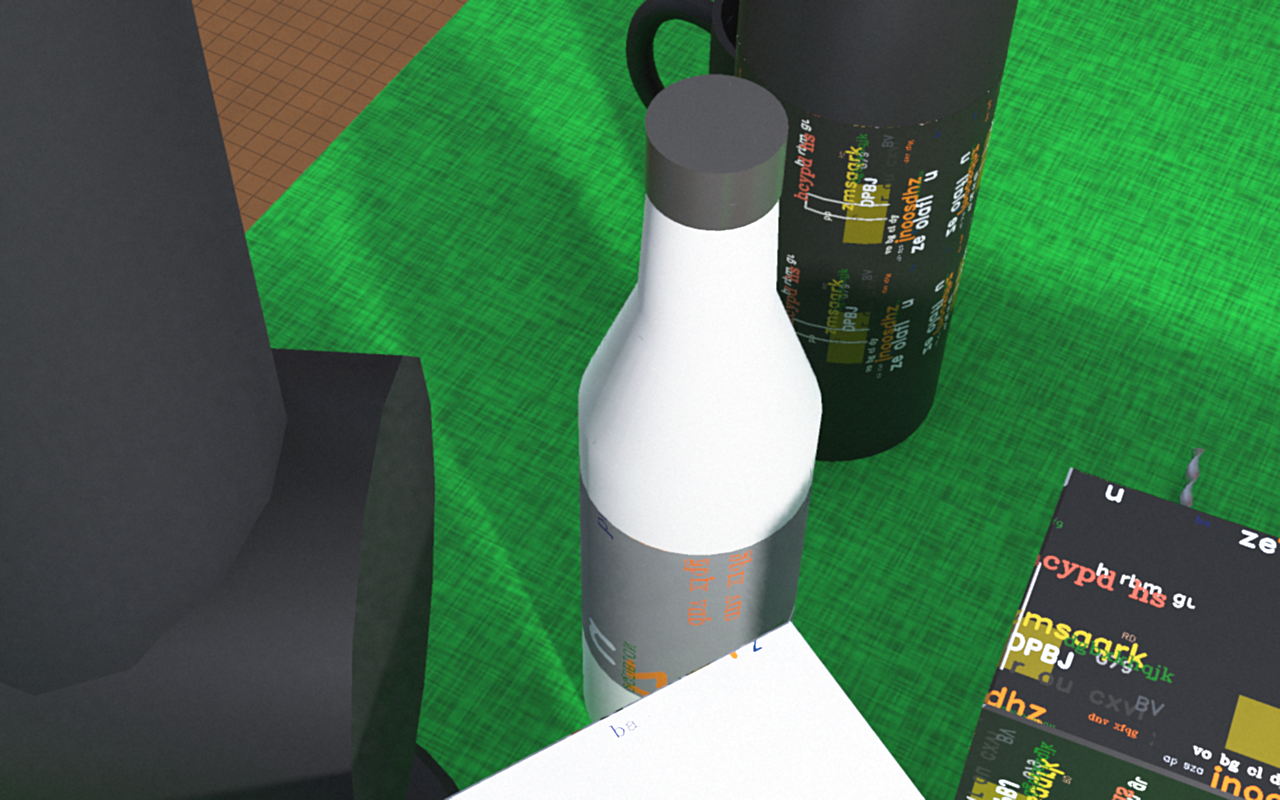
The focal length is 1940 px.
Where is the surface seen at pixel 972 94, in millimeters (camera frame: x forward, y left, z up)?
(525, -90, 83)

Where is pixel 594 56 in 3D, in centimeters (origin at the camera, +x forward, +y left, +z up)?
(76.3, 1.8, 13.5)

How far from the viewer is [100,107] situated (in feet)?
0.814

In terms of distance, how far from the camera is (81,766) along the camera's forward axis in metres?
0.342

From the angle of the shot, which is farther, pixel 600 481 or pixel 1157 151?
pixel 1157 151

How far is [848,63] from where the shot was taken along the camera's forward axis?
507 millimetres

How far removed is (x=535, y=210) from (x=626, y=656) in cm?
23.4

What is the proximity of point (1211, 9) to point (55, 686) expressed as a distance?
0.597 metres

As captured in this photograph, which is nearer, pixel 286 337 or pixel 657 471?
pixel 657 471

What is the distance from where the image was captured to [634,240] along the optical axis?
701 millimetres

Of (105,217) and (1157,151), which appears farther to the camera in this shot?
(1157,151)

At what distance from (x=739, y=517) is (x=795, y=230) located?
12.4cm

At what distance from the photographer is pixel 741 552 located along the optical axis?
18.89 inches

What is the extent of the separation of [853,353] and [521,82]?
0.221m

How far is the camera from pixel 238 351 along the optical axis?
1.014ft

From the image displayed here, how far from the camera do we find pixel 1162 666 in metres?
0.368

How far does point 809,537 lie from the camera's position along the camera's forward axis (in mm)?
620

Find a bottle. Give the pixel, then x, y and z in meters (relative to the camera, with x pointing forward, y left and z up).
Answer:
(696, 409), at (0.446, -0.013, -0.002)
